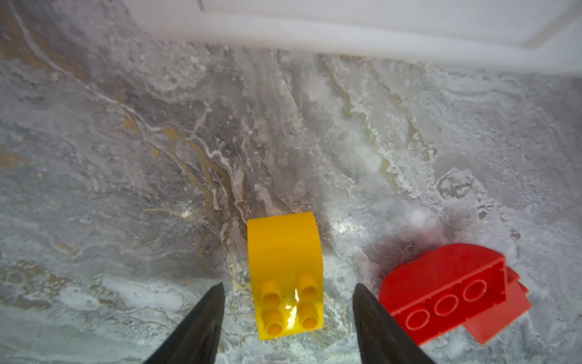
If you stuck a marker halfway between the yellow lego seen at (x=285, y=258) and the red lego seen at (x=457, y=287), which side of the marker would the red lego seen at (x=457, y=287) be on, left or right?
right
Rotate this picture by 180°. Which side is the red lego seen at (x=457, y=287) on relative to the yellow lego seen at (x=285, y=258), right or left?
left
